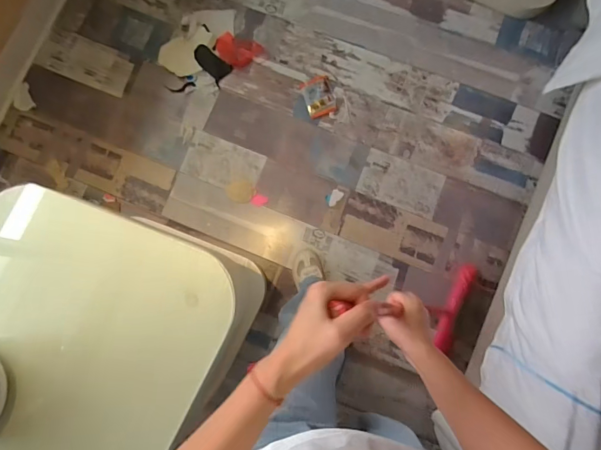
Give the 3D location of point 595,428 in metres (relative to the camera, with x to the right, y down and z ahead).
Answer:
(0.554, 0.383, 0.698)

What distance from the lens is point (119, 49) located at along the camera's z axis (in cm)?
131.0

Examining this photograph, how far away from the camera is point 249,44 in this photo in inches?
51.95

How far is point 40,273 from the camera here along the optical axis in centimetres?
79.2

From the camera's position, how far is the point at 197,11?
129.2 cm

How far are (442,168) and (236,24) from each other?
0.885m

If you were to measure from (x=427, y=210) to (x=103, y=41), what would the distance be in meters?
1.278

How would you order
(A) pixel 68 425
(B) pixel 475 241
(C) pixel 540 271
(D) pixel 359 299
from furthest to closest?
(B) pixel 475 241
(C) pixel 540 271
(A) pixel 68 425
(D) pixel 359 299

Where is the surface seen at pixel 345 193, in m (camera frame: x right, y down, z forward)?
(0.155, -0.109, 1.287)

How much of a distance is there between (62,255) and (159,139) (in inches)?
25.00

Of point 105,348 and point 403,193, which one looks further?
point 403,193

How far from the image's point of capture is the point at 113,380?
775 mm

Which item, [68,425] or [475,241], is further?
[475,241]

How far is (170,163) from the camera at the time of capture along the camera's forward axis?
4.287 feet

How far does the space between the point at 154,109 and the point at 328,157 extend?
63.7cm

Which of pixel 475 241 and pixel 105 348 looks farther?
pixel 475 241

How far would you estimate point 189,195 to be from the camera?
51.51 inches

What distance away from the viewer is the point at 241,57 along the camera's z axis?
4.330ft

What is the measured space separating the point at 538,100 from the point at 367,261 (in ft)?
2.678

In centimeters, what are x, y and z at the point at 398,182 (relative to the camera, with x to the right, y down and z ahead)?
(34.0, -14.5, 128.4)

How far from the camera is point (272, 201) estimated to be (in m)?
1.292

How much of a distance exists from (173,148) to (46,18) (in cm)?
60.0

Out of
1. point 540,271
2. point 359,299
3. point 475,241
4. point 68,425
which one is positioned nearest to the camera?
point 359,299
